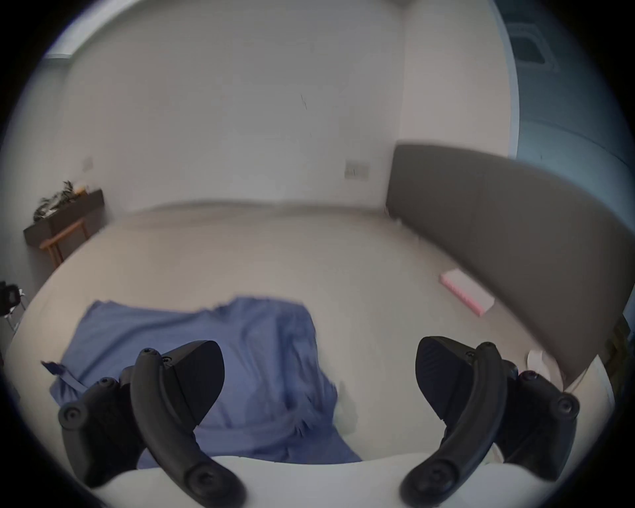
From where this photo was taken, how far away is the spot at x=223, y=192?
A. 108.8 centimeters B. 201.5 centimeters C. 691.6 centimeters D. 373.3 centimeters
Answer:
A. 108.8 centimeters
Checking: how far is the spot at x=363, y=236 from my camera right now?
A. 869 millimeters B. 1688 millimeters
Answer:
A. 869 millimeters
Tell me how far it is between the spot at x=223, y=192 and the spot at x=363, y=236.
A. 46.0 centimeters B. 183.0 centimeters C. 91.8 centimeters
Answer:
C. 91.8 centimeters
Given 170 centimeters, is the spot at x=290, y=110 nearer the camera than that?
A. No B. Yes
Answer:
B. Yes
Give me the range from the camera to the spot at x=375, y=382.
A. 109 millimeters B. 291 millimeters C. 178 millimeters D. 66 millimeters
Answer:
B. 291 millimeters
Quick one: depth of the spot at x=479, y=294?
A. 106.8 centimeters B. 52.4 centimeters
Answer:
B. 52.4 centimeters
